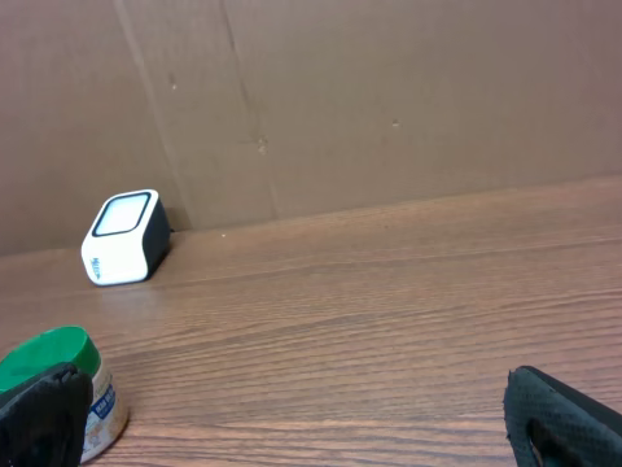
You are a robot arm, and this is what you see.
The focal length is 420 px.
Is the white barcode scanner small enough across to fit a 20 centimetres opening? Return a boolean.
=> true
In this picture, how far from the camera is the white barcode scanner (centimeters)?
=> 54.4
